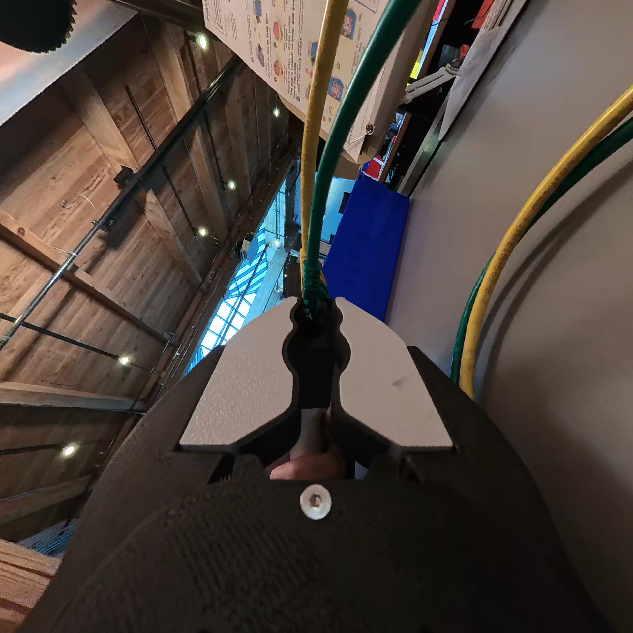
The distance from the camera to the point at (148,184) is 323.1 centimetres.
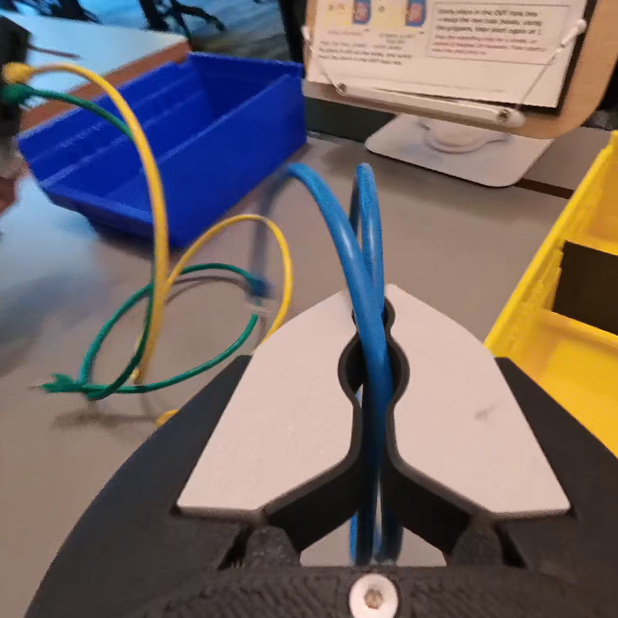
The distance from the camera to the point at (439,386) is 8.3 centimetres.
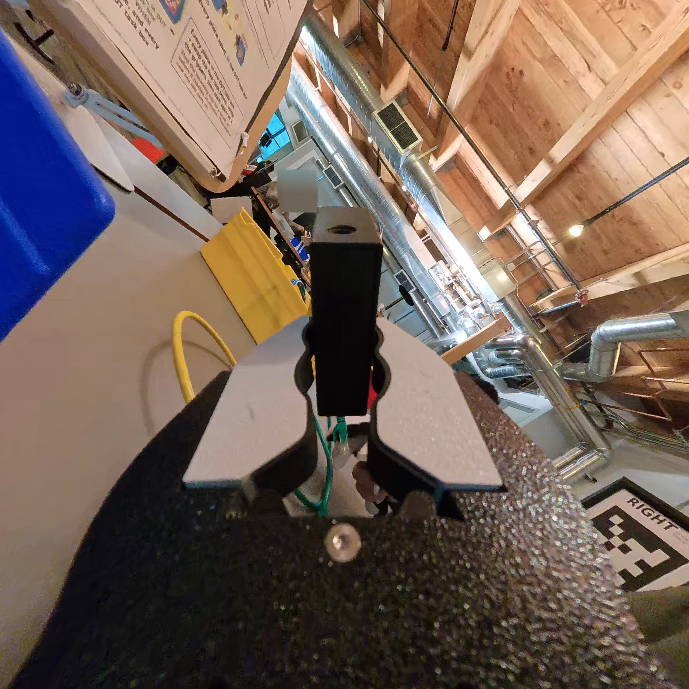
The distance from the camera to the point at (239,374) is 9.1 centimetres.
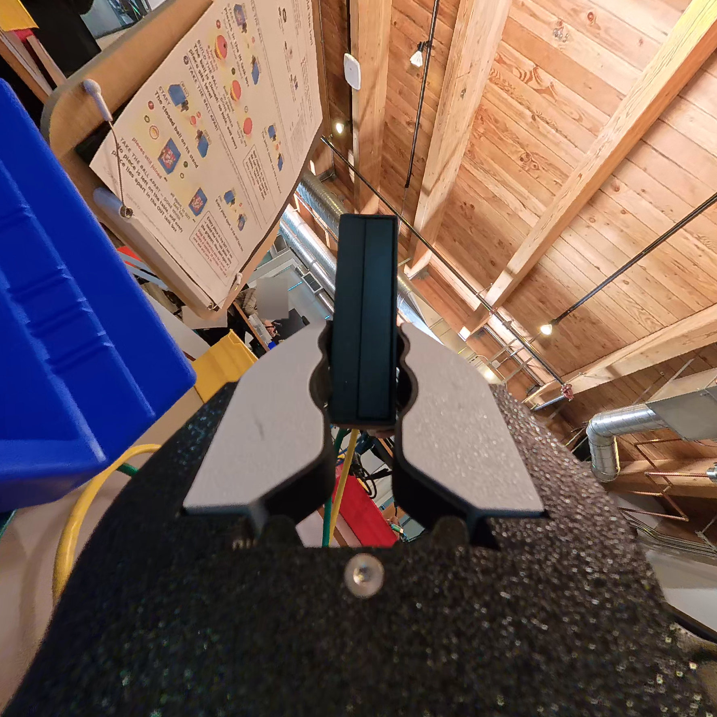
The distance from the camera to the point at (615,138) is 179.8 centimetres.
